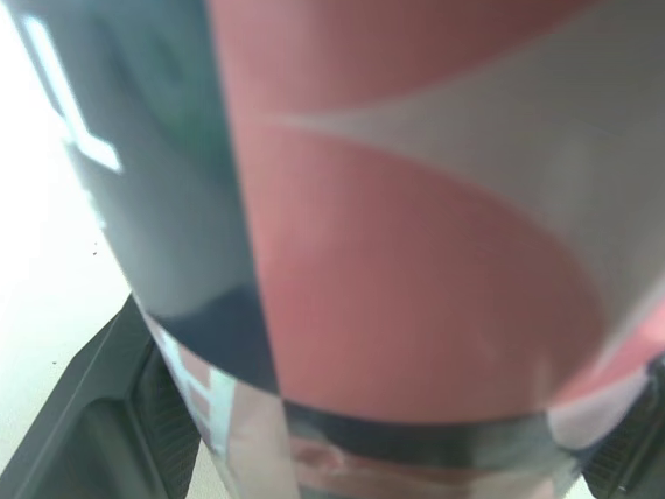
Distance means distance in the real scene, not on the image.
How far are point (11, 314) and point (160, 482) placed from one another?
0.074 metres

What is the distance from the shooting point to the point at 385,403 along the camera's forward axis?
56 mm

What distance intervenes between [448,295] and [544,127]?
19mm

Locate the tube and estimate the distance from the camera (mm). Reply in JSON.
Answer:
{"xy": [399, 226], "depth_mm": 45}

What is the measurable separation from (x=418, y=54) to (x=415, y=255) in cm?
1.9

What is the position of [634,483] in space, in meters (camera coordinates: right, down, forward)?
(0.042, 0.032, 0.064)

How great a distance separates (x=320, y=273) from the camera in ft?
0.158

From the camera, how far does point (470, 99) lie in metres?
0.039

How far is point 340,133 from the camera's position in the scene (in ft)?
0.134

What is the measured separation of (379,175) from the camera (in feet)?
0.139

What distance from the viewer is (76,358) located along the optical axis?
6.2cm

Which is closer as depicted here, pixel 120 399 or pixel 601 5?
pixel 601 5

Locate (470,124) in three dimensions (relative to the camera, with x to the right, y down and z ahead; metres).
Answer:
(0.012, -0.011, 0.040)

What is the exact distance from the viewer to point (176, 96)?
43 mm

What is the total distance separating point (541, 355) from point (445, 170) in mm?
26

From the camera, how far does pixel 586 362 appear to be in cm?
5.6

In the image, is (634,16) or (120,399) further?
(120,399)
